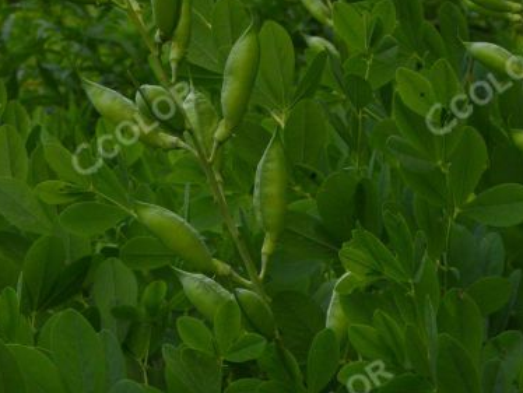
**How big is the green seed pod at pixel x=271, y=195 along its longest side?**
About 2.0 in, I think.

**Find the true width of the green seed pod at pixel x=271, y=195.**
roughly 0.5 in

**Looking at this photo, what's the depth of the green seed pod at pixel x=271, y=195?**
It's about 26.1 in away.

